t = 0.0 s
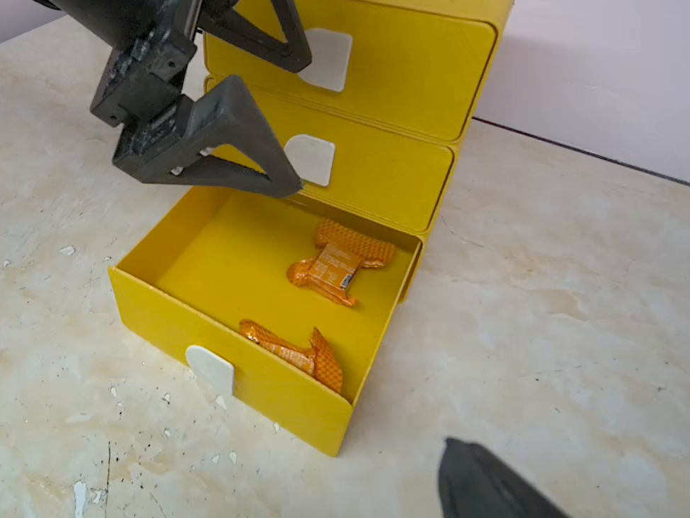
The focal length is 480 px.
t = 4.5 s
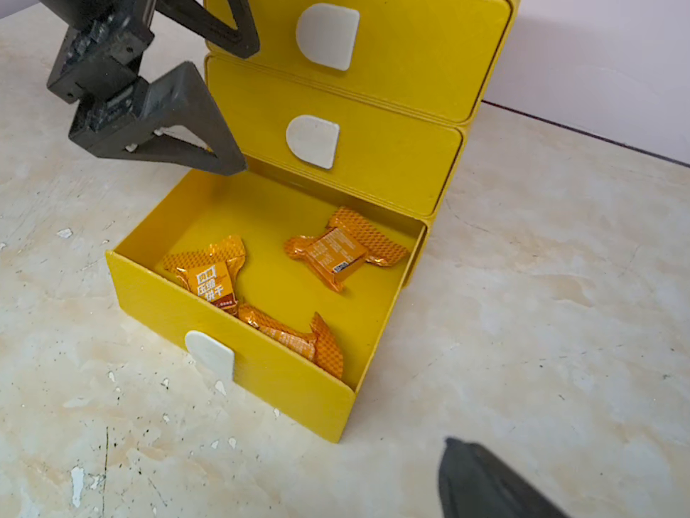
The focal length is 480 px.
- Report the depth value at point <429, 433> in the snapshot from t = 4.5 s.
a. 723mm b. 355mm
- b
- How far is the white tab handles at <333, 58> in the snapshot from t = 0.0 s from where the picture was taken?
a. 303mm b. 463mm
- a
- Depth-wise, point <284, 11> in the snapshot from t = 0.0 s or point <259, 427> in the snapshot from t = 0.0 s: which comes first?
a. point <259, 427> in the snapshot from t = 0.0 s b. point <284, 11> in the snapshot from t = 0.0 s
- b
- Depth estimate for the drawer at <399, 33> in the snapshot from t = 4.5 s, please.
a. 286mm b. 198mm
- a
